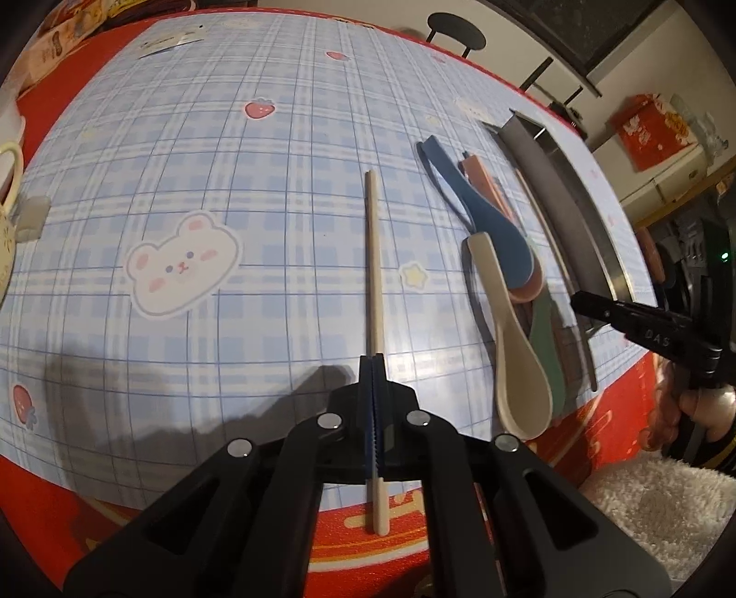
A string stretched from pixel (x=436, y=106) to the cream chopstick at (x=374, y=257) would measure 23 cm.
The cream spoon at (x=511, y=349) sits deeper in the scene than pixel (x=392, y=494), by 4 cm.
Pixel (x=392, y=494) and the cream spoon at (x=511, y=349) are 12 cm apart.
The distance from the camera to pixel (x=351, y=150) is 19 cm.
